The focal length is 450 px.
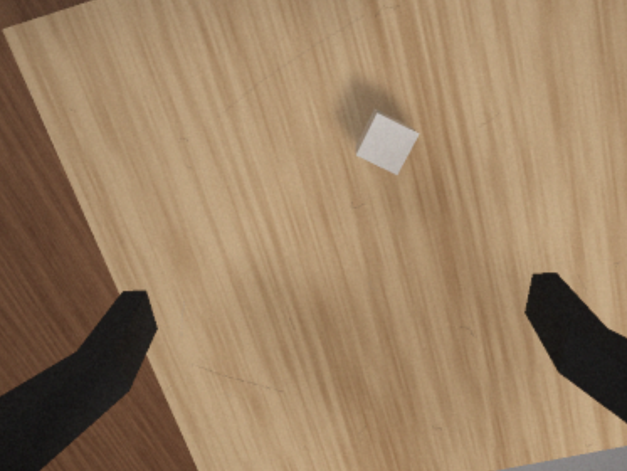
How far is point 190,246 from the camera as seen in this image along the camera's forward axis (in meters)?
0.20

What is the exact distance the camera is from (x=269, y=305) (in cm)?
21.0

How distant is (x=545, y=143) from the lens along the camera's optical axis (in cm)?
17.3

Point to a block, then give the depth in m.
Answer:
(385, 142), 0.160 m

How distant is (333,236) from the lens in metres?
0.20

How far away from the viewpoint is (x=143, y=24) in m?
0.17

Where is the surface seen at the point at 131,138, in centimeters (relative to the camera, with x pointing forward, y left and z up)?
(18.5, 7.5, 4.1)

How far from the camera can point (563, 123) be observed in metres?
0.17

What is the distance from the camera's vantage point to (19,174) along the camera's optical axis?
19.6cm

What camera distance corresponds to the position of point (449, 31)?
0.16 meters
